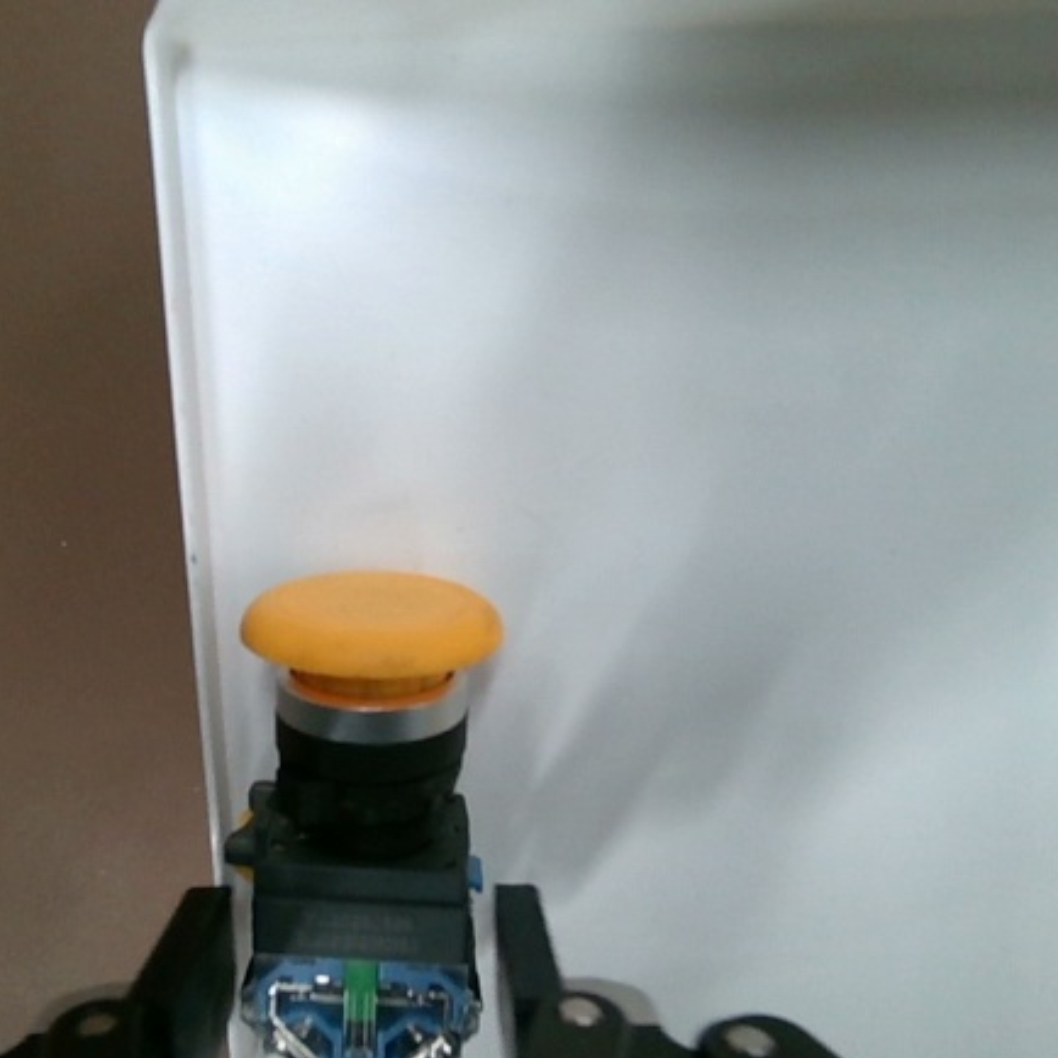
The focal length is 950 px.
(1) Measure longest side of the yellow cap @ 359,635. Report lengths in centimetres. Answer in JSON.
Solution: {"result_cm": 3.8}
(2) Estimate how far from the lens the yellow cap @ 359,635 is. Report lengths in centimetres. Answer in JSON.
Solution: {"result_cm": 13.3}
